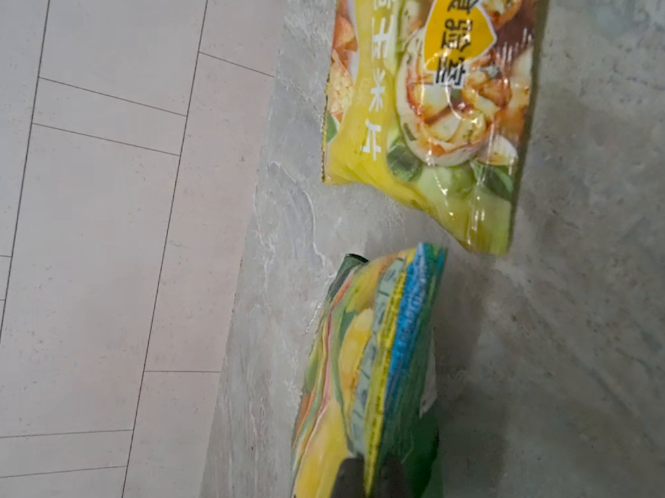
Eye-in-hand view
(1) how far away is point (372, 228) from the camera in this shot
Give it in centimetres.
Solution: 25.3 cm
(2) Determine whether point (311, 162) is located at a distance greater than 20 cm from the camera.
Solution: Yes
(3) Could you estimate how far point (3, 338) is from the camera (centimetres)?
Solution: 45.5 cm
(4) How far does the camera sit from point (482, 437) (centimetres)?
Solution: 16.7 cm
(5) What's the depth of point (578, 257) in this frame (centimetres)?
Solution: 13.8 cm
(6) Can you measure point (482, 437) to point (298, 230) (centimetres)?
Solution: 22.1 cm
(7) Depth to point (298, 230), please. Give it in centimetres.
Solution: 35.7 cm
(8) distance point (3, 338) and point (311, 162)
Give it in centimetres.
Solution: 33.4 cm
